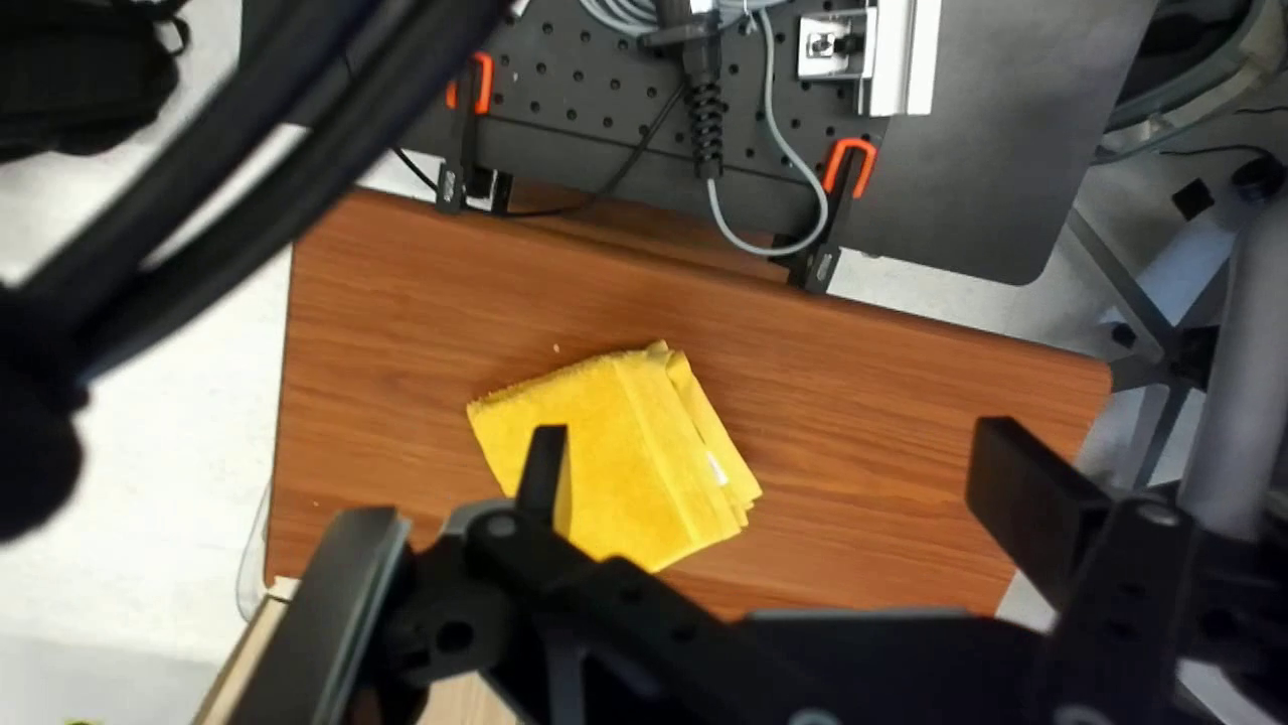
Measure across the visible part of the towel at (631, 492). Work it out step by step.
Real size ~ 17.1 cm
Endpoints: (573, 364), (666, 567)
Size in the image = sqrt((666 - 573)**2 + (567 - 364)**2) = 223 px
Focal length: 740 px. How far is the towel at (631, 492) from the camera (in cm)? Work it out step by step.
Distance = focal length * real size / size in the image = 740 * 17.1 / 223 = 56.7 cm
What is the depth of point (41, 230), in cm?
125.1
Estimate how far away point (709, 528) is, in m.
0.54
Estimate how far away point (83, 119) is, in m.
1.03
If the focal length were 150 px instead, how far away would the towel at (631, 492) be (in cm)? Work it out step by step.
Distance = focal length * real size / size in the image = 150 * 17.1 / 223 = 11.5 cm
